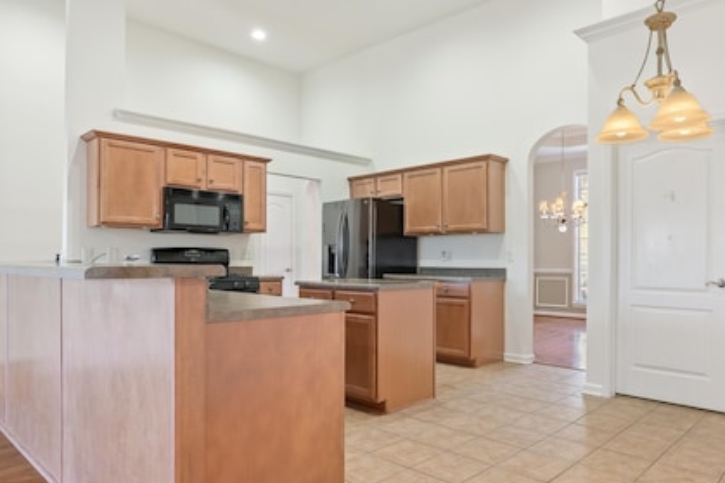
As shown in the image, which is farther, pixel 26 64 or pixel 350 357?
pixel 26 64

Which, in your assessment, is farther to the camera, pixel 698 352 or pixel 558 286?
pixel 558 286

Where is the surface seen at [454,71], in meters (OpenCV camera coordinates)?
(1.15, -2.07, 6.09)

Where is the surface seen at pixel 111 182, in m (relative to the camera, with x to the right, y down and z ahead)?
(-2.28, -0.54, 4.97)

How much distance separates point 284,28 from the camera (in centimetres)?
676

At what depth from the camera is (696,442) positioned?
281 cm

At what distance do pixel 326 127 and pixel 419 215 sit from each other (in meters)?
2.61

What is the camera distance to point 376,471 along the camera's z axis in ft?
8.57

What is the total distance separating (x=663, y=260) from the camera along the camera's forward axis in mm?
3625

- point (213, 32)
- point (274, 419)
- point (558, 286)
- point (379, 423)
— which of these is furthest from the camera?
point (558, 286)

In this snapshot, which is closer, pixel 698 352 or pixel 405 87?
pixel 698 352

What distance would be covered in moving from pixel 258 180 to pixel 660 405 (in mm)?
4677

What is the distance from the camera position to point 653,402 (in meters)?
3.63

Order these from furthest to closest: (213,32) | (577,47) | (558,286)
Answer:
1. (558,286)
2. (213,32)
3. (577,47)

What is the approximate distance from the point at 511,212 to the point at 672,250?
2.00 m

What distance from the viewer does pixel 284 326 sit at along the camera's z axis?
1952mm

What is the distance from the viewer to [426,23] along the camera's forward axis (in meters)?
6.41

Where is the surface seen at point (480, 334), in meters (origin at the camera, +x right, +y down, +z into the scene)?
(1.27, 0.99, 5.19)

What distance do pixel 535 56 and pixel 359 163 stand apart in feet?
9.19

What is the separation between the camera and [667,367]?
3.58m

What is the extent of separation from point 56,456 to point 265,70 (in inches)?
254

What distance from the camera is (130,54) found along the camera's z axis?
21.6ft

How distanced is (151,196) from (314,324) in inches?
148
